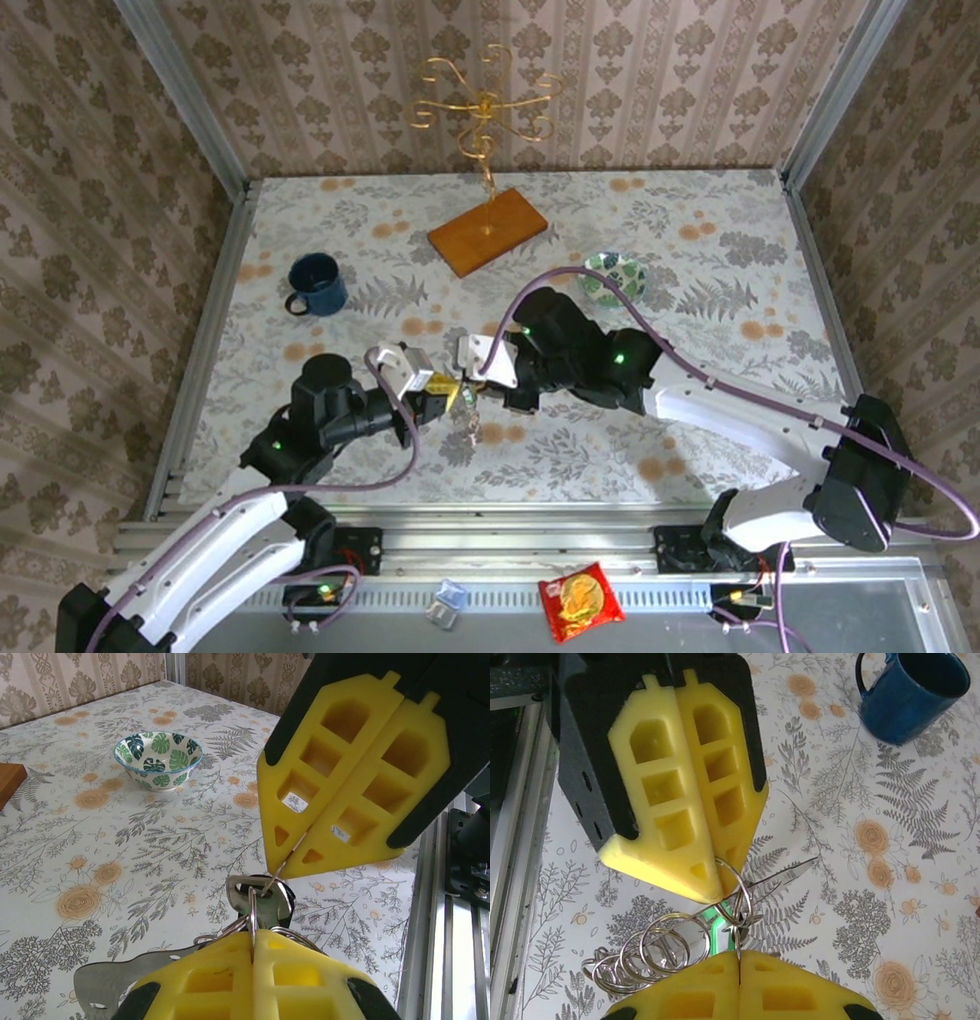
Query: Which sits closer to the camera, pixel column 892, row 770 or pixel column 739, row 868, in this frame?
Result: Pixel column 739, row 868.
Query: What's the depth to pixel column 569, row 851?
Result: 286 millimeters.
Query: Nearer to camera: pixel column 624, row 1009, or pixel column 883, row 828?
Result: Pixel column 624, row 1009.
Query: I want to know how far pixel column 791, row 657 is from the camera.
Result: 450 millimeters.
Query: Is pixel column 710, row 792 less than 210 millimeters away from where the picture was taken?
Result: Yes.
